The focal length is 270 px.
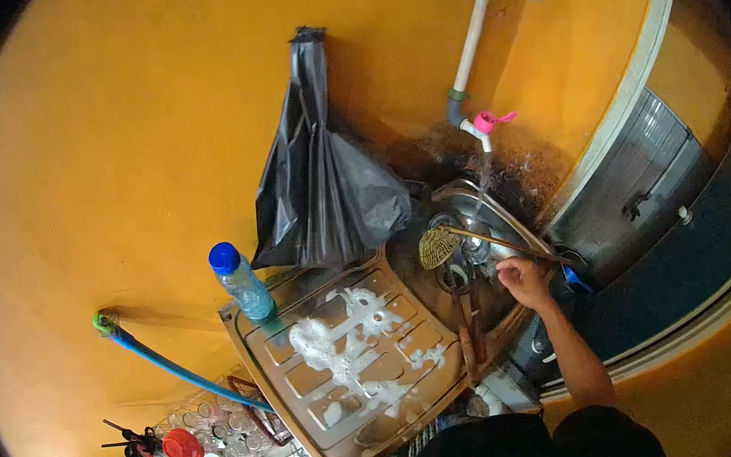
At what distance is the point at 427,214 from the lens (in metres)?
0.720

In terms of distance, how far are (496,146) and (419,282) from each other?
0.420 m

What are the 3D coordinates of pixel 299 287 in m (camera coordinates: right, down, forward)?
(-0.144, 0.127, 0.574)

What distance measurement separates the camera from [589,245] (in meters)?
1.258

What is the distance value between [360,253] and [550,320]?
0.366 meters

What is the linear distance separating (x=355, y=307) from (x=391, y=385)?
161mm

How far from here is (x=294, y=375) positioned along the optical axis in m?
0.415

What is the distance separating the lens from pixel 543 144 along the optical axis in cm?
53.4

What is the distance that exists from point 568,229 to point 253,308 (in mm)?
1942

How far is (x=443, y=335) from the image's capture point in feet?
1.546

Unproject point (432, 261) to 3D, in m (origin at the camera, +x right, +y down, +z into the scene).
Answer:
(0.155, 0.076, 0.615)

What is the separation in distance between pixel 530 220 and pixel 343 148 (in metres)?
0.592

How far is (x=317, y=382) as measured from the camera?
410mm

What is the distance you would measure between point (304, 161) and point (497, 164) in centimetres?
57.0

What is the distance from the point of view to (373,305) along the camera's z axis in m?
0.505

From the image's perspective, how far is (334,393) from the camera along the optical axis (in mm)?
402

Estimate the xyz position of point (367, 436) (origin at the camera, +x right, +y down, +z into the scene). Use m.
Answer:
(0.002, 0.341, 0.354)

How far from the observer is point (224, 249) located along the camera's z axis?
31.8cm
